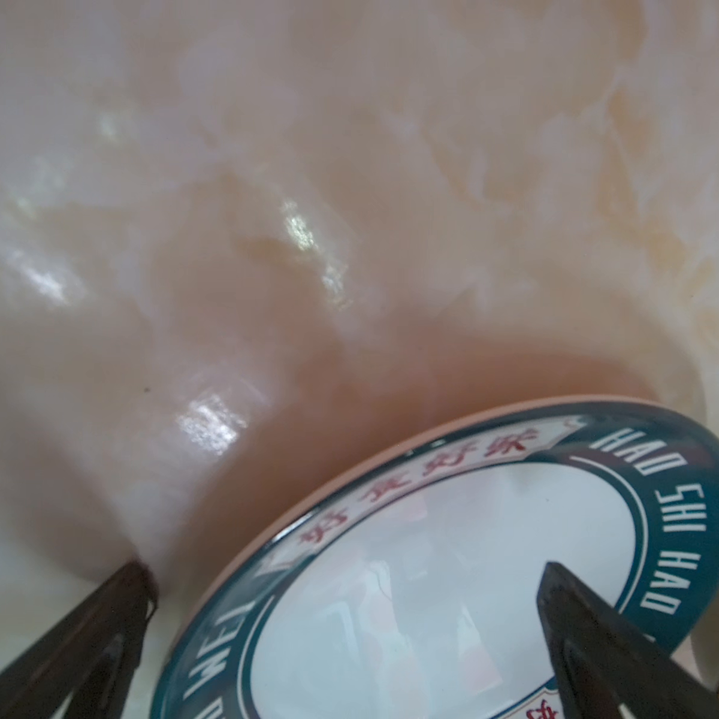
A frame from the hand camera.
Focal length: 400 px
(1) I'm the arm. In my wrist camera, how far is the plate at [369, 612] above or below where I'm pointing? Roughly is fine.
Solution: 4cm down
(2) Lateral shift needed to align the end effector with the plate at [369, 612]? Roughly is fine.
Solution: 1cm right
